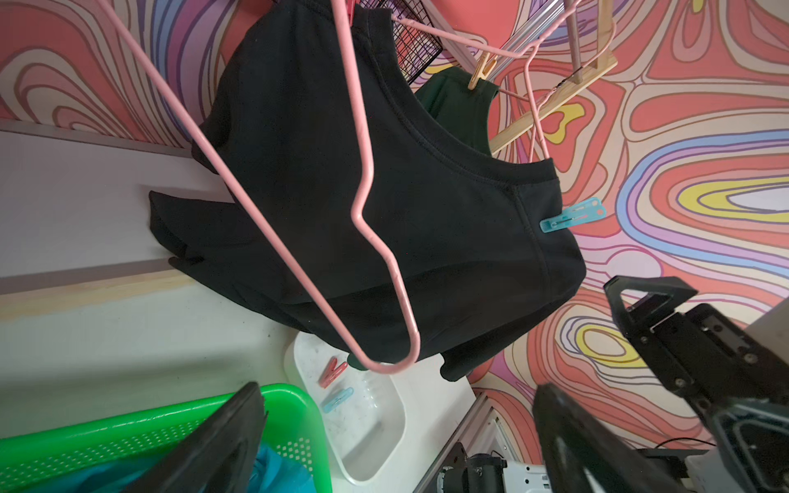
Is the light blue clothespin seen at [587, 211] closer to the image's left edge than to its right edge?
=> no
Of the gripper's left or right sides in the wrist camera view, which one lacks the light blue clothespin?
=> left
